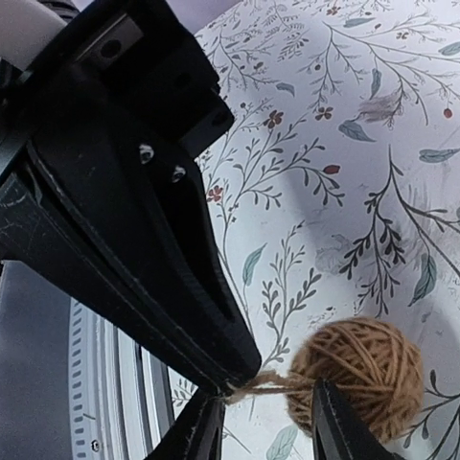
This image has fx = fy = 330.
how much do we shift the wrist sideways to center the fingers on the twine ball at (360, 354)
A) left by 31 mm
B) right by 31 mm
B
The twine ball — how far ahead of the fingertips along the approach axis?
9 mm
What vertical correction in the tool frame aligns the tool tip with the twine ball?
up by 8 mm
